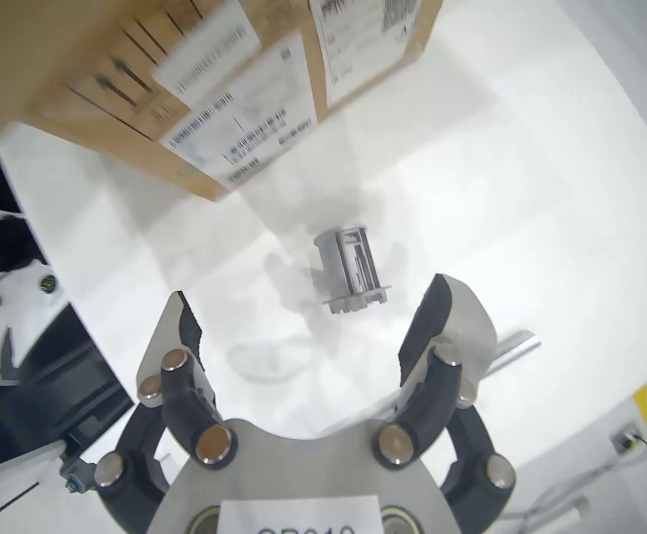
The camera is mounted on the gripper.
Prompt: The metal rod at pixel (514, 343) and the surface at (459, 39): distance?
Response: about 28.0cm

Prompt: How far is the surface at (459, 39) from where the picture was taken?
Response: about 20.5cm

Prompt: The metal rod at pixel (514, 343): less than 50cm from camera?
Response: yes

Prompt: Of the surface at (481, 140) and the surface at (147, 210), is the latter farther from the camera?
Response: yes

